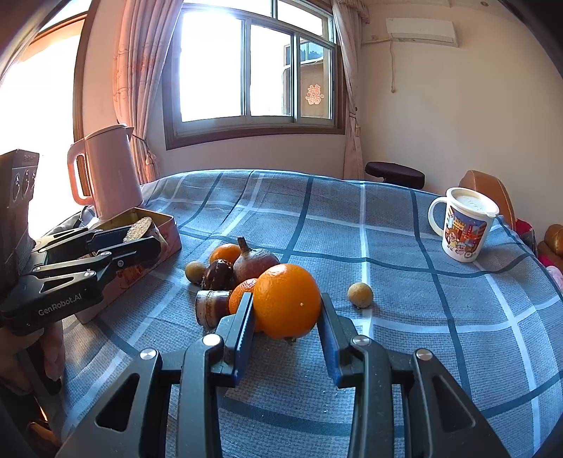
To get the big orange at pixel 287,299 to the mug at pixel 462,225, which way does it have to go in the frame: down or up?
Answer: up
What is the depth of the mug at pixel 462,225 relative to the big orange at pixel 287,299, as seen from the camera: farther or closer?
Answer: farther
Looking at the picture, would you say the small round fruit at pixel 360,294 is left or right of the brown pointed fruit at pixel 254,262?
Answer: right
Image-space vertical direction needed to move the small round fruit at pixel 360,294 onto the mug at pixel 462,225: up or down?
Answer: up
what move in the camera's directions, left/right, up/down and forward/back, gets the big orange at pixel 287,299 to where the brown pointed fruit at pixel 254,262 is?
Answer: left 2.9 cm, then up 0.7 cm, then forward 10.8 cm
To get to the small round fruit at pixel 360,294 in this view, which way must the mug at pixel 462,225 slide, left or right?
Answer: left
